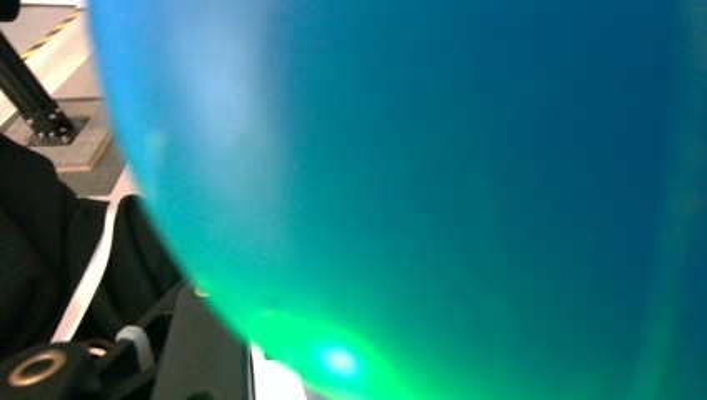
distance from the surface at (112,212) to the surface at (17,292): 6.3 inches
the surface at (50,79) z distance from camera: 74.1 inches
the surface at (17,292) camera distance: 10.3 inches
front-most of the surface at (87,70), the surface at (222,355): the surface at (222,355)
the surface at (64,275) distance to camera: 12.7 inches
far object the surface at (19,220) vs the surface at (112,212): the surface at (112,212)
